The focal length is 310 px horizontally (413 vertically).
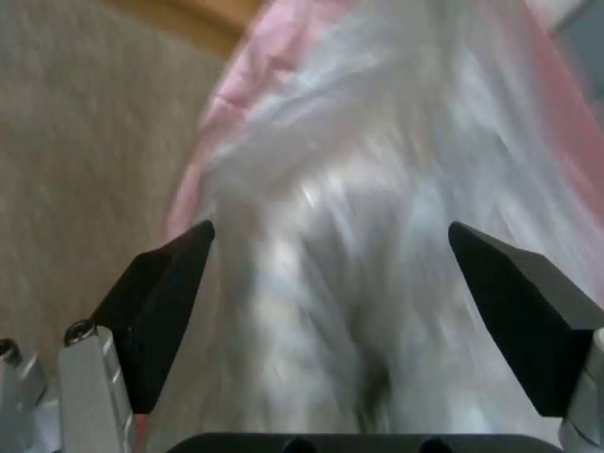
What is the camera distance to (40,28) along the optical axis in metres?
0.375

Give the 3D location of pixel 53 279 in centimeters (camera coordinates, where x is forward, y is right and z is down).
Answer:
(31.5, -25.7, 4.4)

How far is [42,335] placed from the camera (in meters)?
0.299

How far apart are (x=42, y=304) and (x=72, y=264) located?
0.126 ft

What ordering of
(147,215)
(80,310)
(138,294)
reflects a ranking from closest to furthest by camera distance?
(138,294) < (80,310) < (147,215)

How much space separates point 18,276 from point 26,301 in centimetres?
2.1

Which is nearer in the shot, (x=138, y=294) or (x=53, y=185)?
(x=138, y=294)

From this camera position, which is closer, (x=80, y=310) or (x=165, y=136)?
(x=80, y=310)

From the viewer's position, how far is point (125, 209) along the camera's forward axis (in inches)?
14.41

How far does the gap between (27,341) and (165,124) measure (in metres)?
0.238

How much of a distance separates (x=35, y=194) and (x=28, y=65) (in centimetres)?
12.4

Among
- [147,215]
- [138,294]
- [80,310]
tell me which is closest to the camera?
[138,294]

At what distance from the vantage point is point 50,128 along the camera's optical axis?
1.150 ft

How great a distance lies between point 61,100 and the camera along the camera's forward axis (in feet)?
1.197

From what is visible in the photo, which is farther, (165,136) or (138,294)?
(165,136)

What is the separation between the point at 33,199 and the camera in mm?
326

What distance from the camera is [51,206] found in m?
0.331

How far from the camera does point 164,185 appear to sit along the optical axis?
0.395m

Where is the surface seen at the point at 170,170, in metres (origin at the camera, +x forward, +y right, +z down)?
(0.405, -0.173, -0.053)

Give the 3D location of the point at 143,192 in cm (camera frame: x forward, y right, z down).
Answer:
(38.2, -19.7, -2.9)

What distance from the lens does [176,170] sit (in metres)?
0.407

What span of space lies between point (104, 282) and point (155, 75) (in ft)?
0.744

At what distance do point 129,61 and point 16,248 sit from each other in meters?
0.222
